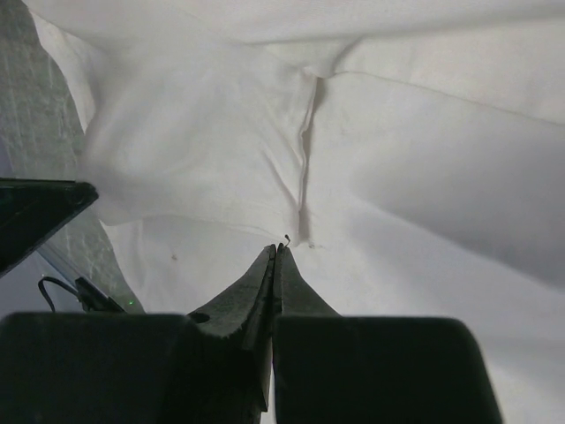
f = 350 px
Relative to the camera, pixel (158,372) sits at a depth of 3.0 centimeters.
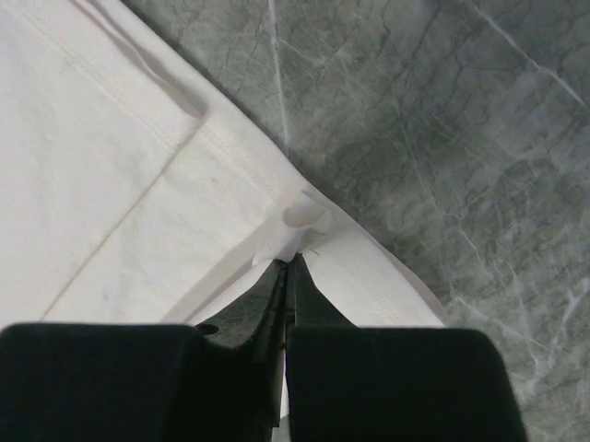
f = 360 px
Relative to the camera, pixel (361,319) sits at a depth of 18.8 centimeters.
